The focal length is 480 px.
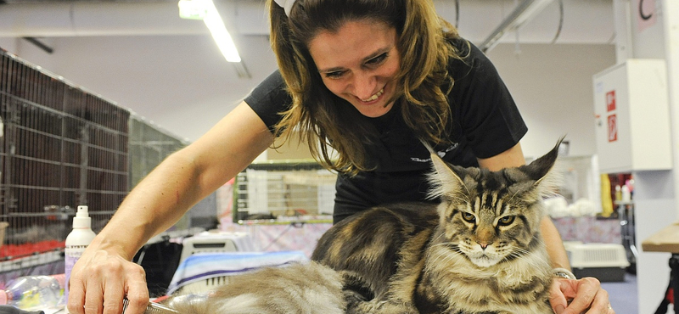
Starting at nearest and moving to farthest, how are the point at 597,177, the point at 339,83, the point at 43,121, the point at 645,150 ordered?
the point at 339,83
the point at 43,121
the point at 645,150
the point at 597,177

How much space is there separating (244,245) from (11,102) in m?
1.68

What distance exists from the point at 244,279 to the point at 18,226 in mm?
1784

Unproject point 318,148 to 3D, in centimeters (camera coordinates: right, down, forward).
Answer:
(-5, -2, 126)

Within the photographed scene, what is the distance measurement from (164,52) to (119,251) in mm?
7396

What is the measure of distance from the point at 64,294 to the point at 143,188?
487 millimetres

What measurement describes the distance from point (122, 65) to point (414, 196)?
24.4ft

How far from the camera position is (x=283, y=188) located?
314 centimetres

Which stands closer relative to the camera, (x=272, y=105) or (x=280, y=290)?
(x=280, y=290)

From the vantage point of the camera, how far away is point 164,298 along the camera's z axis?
806 millimetres

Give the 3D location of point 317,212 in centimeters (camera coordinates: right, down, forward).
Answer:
(-14, 37, 317)

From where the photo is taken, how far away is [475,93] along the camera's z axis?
3.59 feet

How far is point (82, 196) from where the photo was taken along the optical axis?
2.48 m

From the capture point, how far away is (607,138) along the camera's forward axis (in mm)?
3383

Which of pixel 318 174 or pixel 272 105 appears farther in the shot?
pixel 318 174

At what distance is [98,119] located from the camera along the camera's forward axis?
2584 millimetres

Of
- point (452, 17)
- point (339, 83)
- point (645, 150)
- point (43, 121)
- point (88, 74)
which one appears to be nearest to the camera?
point (339, 83)

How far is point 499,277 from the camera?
79cm

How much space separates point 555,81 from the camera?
7570 mm

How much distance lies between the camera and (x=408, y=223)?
0.97 m

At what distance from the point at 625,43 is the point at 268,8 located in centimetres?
353

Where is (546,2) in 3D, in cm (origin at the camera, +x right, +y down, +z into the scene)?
(183, -137, 424)

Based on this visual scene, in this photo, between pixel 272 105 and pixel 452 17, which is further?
pixel 452 17
